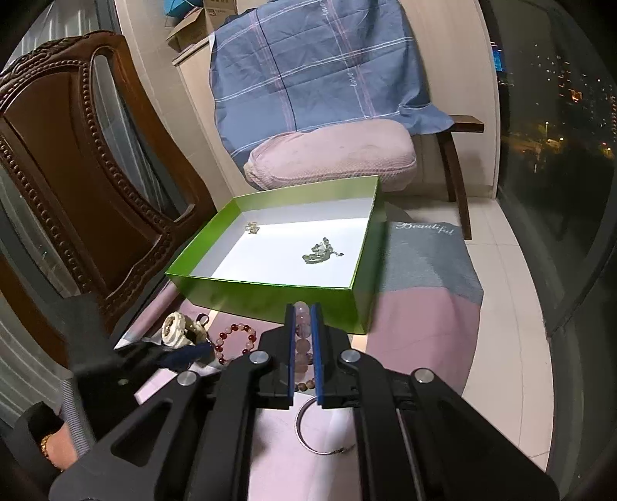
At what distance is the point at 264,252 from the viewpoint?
0.385m

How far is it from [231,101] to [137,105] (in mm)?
753

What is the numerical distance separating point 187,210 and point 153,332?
0.224 metres

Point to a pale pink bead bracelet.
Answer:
(303, 328)

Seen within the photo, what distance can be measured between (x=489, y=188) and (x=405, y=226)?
1.003 metres

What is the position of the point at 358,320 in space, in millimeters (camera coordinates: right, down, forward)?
(48, 62, 204)

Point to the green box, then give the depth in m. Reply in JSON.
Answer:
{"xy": [270, 297], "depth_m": 0.226}

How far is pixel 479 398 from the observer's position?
388 mm

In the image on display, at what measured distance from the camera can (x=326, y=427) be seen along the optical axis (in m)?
0.160

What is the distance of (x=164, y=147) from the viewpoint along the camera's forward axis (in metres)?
0.346

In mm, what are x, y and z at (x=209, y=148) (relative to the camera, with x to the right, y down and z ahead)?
(-587, -631, 1280)

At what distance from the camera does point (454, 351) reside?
17.7cm

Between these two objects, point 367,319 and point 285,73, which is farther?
point 285,73

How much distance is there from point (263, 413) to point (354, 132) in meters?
0.583

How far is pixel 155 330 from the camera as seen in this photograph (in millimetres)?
299

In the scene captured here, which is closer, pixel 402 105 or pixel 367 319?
pixel 367 319

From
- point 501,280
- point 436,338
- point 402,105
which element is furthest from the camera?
point 402,105

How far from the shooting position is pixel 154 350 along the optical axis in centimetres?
17.9

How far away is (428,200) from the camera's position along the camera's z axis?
3.443 ft
